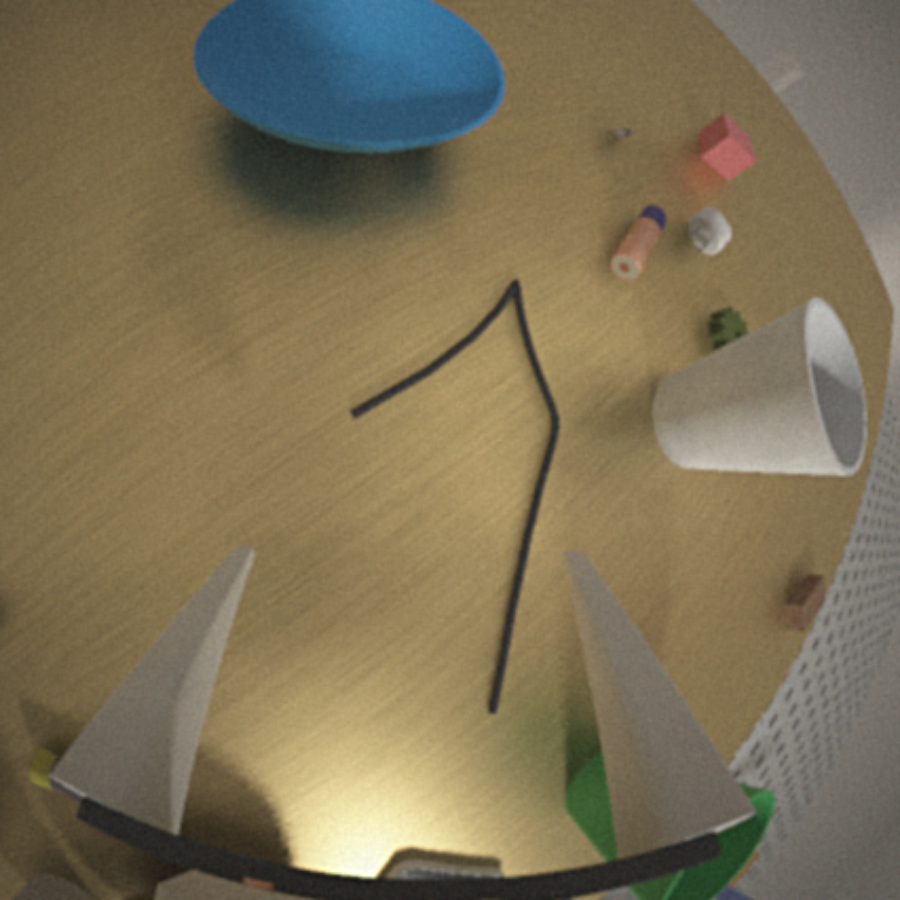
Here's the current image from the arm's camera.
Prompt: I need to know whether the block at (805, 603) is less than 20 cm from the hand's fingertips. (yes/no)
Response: No

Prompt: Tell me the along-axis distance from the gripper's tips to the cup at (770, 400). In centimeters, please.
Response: About 4.7 cm

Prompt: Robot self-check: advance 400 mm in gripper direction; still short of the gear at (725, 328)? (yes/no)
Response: No

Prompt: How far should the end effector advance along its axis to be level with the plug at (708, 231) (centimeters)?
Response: About 20.6 cm

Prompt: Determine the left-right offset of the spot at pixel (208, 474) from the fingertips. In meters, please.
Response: Left: 0.080 m

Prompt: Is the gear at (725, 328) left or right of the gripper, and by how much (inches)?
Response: Right: 8.1 in

